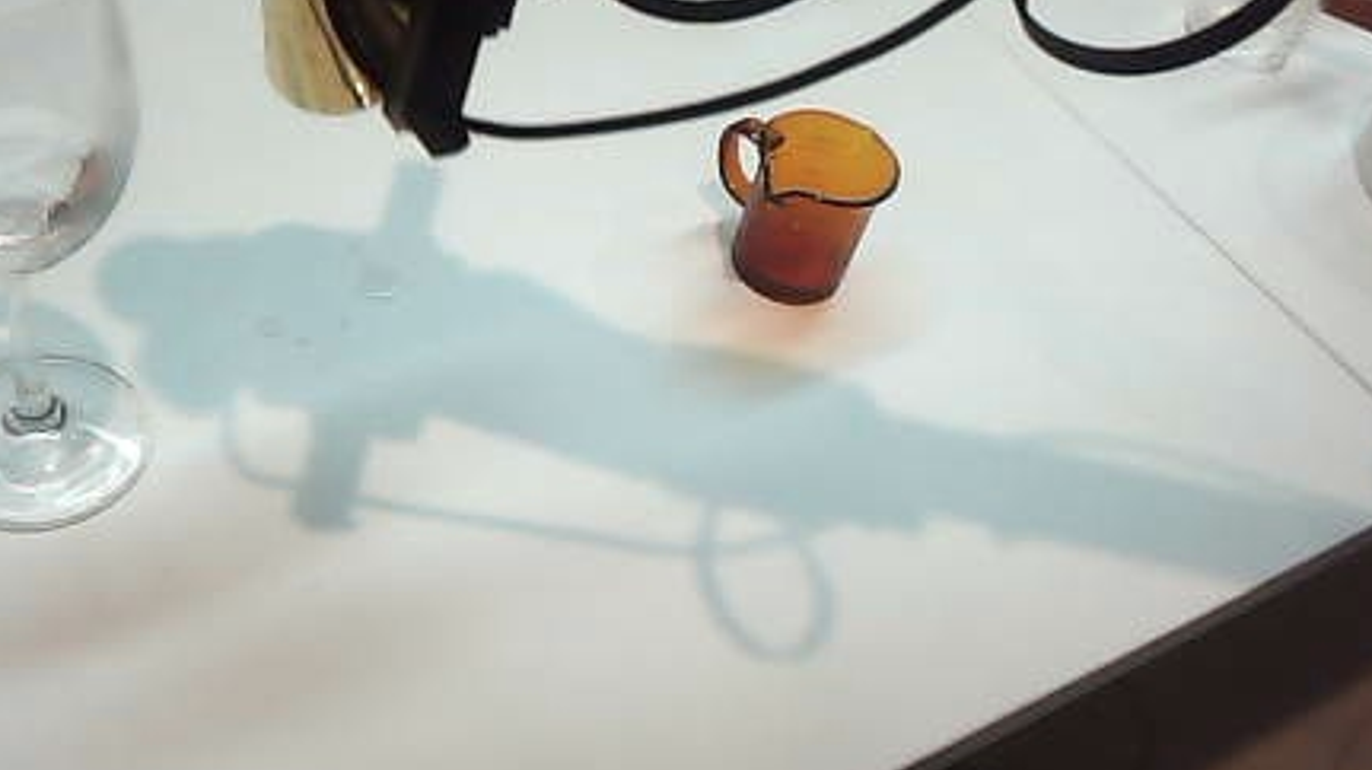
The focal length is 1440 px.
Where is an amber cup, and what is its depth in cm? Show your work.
Position in the image: (816, 186)
Endpoints: (801, 113), (827, 293)
Size in pixels = √((827 - 801)² + (293 - 113)²) = 182 px
True size ≈ 7.6 cm
Depth = focal length · true size / size in pixels = 1440 · 7.6 / 182 = 60.1 cm
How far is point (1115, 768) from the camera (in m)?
1.26
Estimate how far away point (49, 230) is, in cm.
39.3
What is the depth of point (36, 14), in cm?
34.9
